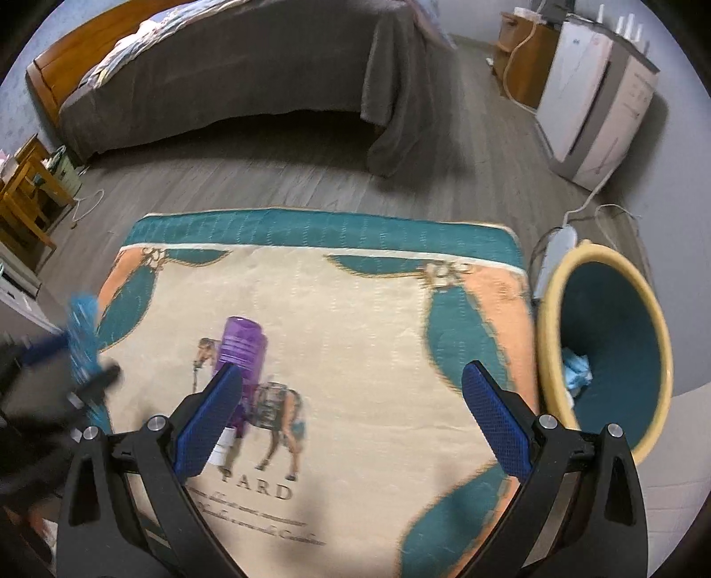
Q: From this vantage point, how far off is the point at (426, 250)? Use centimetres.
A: 24.7
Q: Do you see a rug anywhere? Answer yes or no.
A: yes
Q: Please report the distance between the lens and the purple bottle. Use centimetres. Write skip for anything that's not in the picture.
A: 20.5
